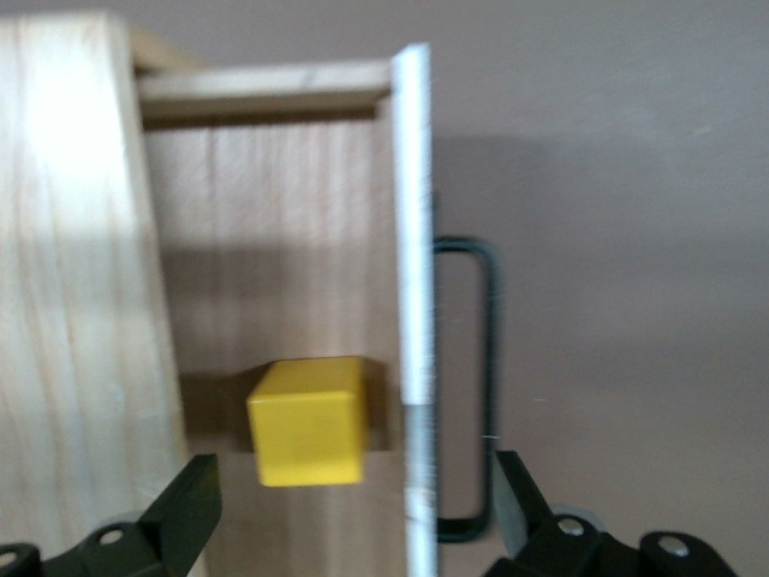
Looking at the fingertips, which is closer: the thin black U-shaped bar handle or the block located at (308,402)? the block
